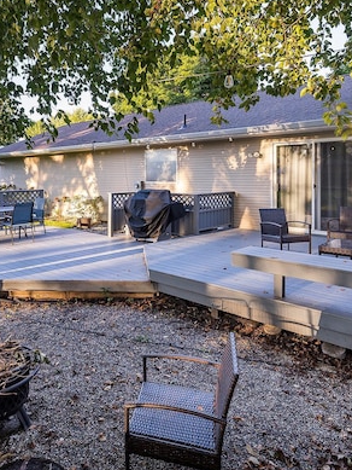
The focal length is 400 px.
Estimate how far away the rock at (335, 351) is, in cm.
370.1
